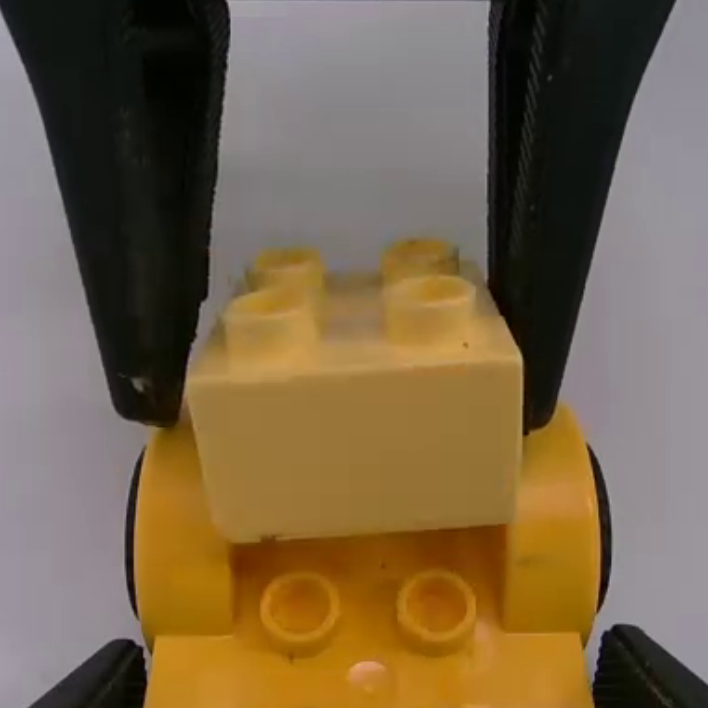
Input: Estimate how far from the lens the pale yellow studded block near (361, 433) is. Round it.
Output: around 7 cm
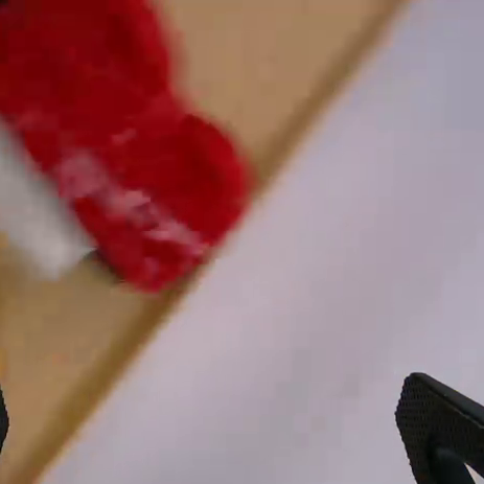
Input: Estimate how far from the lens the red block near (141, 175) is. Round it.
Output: around 13 cm
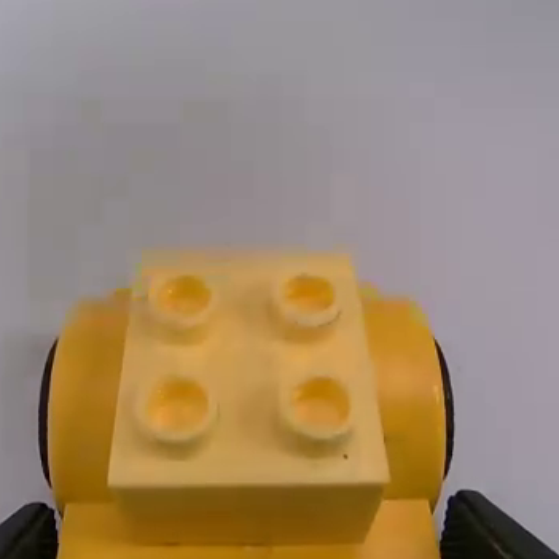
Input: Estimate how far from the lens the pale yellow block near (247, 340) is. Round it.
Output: around 8 cm
